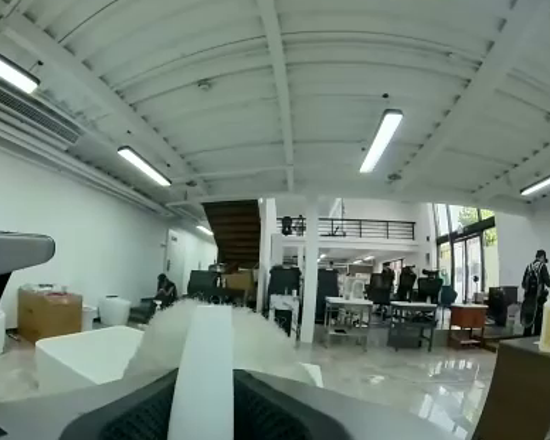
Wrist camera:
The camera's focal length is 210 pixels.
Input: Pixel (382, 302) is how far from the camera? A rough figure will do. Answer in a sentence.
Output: Seen from the camera, pixel (382, 302) lies at a depth of 3.83 meters.
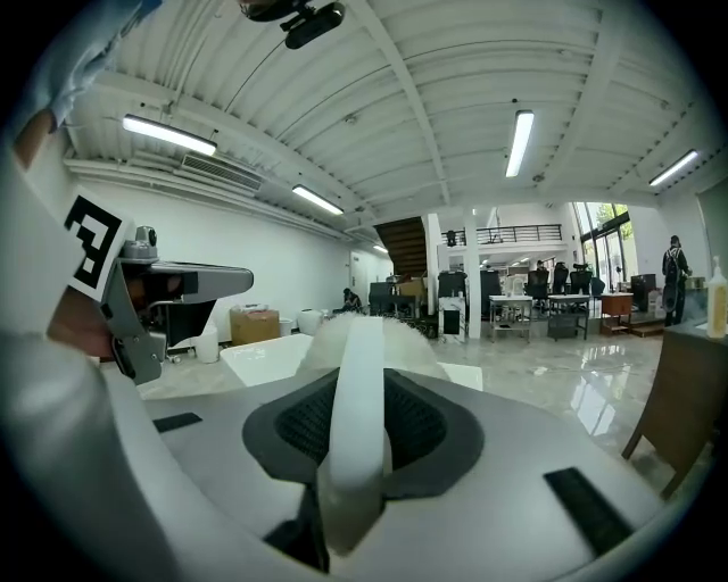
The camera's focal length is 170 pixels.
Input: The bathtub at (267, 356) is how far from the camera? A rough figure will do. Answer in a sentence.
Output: Seen from the camera, the bathtub at (267, 356) lies at a depth of 1.00 meters.
